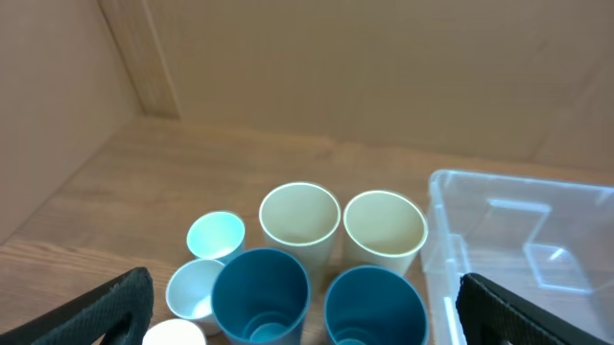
Can the camera see the dark blue cups right now?
Answer: yes
Measure the straight-line distance from the container seen at <519, 230> to the spot at pixel <332, 58>. (Unit: inches)
If something is missing from the image, reply "absent".
Answer: 17.4
